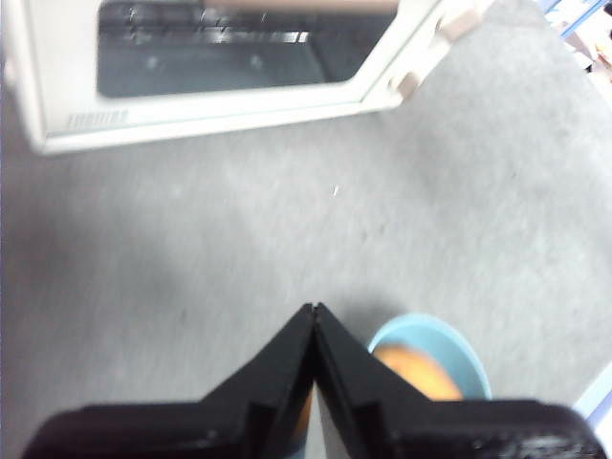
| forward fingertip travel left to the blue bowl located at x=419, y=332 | 20.8 cm |
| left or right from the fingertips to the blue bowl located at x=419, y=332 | right |
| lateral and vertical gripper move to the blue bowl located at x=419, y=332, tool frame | right by 8.8 cm, down by 13.8 cm |
